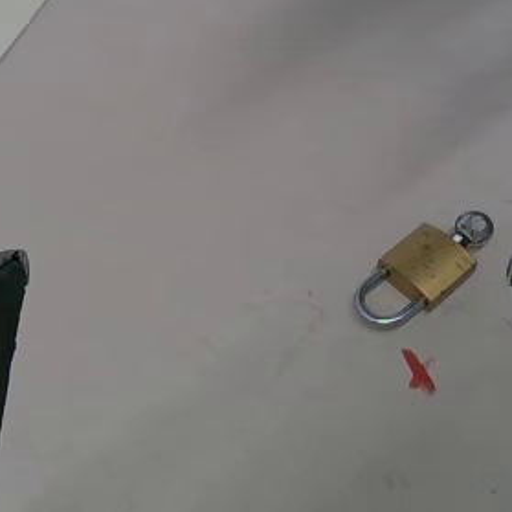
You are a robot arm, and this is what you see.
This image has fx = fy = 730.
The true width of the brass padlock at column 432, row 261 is 2.2 centimetres.
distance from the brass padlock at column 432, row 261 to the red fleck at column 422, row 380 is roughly 3.9 centimetres
